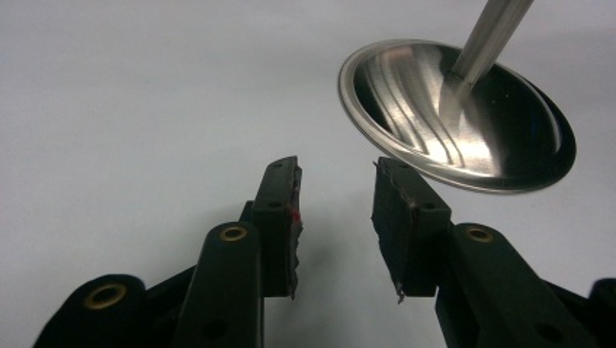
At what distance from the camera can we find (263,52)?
21.4 cm

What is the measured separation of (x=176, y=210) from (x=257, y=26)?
0.17 metres

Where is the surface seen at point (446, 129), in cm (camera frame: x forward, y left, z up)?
(17.3, -7.6, 2.5)

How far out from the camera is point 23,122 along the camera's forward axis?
149 mm

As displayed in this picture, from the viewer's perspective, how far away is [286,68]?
0.20 meters

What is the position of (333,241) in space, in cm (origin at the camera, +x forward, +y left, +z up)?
(12.9, -1.0, -2.7)

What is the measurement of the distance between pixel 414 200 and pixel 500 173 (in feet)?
0.36

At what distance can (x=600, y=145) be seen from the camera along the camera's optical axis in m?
0.19

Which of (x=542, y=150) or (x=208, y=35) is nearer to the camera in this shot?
(x=542, y=150)

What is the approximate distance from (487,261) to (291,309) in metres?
0.07

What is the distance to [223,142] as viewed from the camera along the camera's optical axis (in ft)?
0.51

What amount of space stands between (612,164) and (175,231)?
0.24 m

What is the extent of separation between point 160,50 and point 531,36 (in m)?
0.31

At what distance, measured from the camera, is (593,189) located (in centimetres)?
16.7

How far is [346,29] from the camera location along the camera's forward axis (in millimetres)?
250

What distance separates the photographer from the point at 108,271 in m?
0.11

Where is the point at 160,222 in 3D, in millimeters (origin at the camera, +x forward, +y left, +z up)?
(125, 59, -19)

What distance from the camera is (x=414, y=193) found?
0.08 meters

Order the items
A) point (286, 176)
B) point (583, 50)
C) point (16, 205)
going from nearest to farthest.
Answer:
1. point (286, 176)
2. point (16, 205)
3. point (583, 50)

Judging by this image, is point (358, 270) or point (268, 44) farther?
point (268, 44)

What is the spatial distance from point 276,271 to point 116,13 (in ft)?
0.79

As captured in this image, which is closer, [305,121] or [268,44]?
[305,121]

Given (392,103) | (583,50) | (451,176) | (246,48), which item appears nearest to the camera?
(451,176)
